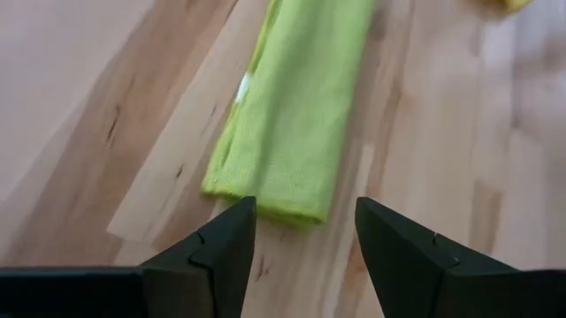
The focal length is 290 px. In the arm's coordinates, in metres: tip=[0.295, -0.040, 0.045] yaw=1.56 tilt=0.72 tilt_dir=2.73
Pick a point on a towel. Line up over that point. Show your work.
Towel: pixel (274, 162)
Where the gripper would land: (265, 225)
Error right in the picture ≈ 0.001 m
Error up in the picture ≈ 0.034 m
Picture right, in the arm's axes = (cos(yaw), sin(yaw)) = (cos(1.56), sin(1.56)) = (0.011, 1.000)
Picture up, in the arm's axes = (-sin(yaw), cos(yaw)) = (-1.000, 0.011)
Move = error right × picture right + error up × picture up = 0.001 × (0.011, 1.000) + 0.034 × (-1.000, 0.011) = (-0.034, 0.001) m
New position = tip + move = (0.295, -0.040) + (-0.034, 0.001) = (0.261, -0.039) m
Length of the move = √((-0.034)² + 0.001²) = 0.034 m
Lined up before moving (within 0.02 m)? 0.034 ≥ 0.02, so no
